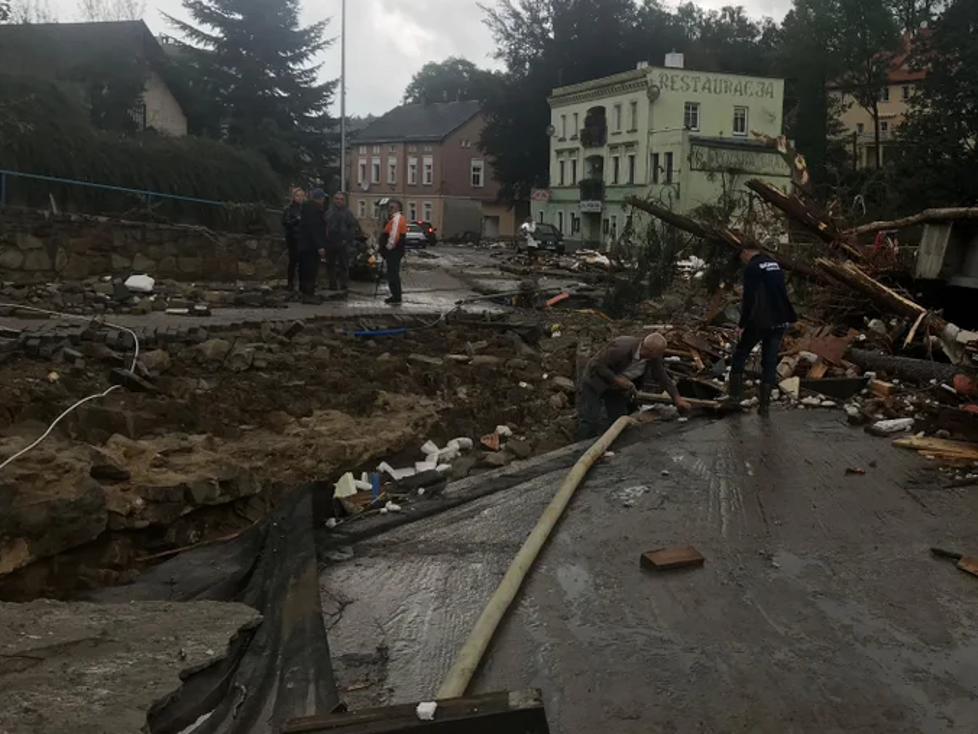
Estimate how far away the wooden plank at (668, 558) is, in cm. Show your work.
Edge pixels: (639, 563), (703, 556)
True span ~ 34.5 cm
Apparent span = sqrt((703 - 639)**2 + (563 - 556)**2) = 64 px
Focal length ~ 910 px
Depth = focal length * true span / apparent span = 910 * 34.5 / 64 = 490.5 cm
